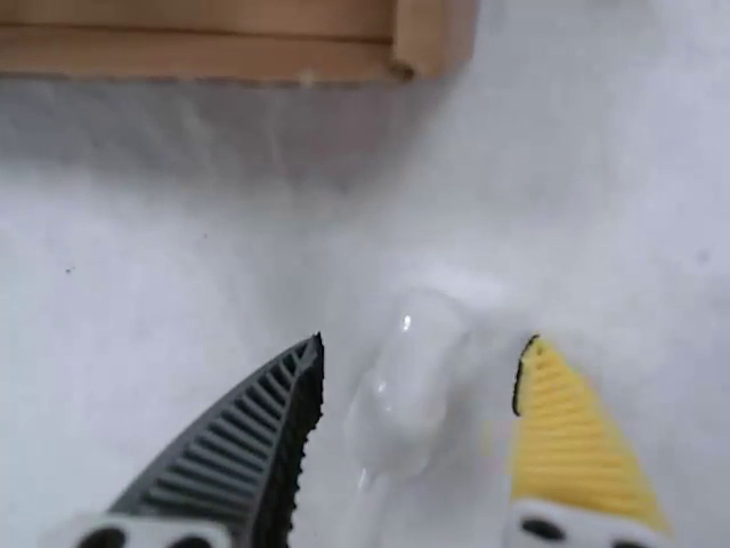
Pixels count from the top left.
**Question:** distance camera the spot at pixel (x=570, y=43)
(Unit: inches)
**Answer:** 4

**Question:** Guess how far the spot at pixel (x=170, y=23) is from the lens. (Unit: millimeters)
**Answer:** 113

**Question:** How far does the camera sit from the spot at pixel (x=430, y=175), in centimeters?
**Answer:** 12

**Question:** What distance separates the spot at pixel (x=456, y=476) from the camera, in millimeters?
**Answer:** 146

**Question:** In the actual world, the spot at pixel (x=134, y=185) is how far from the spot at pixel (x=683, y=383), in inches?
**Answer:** 6

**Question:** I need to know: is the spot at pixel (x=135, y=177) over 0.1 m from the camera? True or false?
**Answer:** True.

